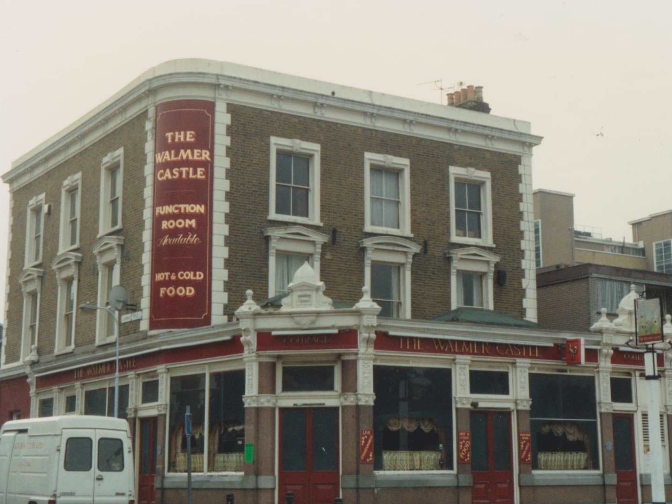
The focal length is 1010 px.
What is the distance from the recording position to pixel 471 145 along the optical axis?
115 feet

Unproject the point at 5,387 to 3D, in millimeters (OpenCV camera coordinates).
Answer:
(-13256, 5416, 40734)

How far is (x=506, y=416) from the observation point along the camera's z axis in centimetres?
2847

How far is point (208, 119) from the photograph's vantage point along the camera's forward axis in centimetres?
3048

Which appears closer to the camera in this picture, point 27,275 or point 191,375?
point 191,375

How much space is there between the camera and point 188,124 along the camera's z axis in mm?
30469

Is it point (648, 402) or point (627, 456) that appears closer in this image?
point (648, 402)

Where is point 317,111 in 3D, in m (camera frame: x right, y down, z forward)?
(-0.58, -4.47, 32.31)

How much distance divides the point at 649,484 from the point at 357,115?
14551mm

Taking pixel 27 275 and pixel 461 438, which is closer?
pixel 461 438

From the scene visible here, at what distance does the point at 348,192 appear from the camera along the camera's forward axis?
32.6m

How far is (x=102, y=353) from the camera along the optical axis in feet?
107

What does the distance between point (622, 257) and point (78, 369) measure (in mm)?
41937

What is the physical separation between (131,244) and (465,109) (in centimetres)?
1231

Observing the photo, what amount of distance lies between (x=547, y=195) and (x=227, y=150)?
102 ft

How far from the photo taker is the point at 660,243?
65053mm

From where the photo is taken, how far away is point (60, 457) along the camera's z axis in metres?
23.7

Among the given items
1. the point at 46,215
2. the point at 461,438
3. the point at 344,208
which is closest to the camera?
the point at 461,438

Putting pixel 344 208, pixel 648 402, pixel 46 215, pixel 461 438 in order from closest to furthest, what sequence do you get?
1. pixel 648 402
2. pixel 461 438
3. pixel 344 208
4. pixel 46 215

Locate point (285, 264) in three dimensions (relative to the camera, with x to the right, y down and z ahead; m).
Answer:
(-1.54, 0.39, 31.21)

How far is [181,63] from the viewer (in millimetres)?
30766

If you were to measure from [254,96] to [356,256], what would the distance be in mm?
5922

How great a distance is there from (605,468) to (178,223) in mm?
14386
